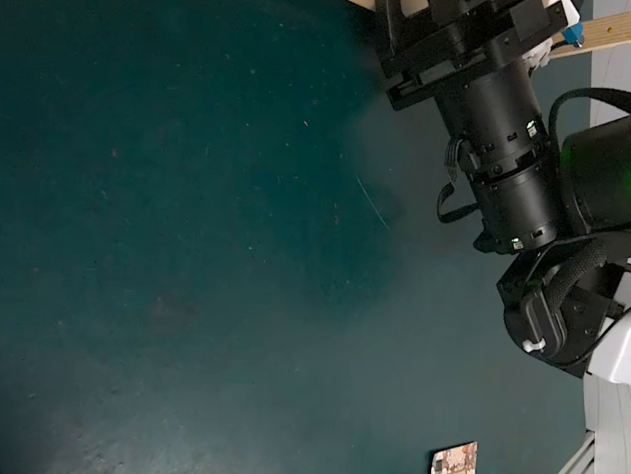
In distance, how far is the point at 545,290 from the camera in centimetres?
26.0

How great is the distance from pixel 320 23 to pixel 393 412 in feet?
0.792

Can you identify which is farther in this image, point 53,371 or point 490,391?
point 490,391

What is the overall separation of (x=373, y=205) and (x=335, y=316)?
75 millimetres

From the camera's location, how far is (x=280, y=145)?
11.31 inches

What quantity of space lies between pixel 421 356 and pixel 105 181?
0.786ft

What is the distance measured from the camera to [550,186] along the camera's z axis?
256 mm

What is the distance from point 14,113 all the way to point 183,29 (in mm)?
77

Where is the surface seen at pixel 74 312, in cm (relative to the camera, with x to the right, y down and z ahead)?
(-8.8, 2.9, 22.0)

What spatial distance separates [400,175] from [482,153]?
0.326ft

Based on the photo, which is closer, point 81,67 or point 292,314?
point 81,67

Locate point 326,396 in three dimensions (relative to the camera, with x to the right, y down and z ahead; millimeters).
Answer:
(8, 91, 304)

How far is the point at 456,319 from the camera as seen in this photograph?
40.5 cm

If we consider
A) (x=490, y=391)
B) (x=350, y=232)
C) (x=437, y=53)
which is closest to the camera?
(x=437, y=53)

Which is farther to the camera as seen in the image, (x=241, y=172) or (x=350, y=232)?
(x=350, y=232)

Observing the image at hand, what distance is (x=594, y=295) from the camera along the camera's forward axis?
262 mm

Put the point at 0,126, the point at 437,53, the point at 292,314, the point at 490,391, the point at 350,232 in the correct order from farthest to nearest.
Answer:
the point at 490,391 > the point at 350,232 > the point at 292,314 > the point at 437,53 > the point at 0,126

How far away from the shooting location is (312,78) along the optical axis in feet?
0.995

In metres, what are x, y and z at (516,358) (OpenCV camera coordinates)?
(0.215, 0.122, 0.487)

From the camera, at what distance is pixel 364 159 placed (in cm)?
33.0

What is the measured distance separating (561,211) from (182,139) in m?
0.195

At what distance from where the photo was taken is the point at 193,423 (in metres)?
0.249

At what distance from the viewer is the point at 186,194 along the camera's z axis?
0.251 m
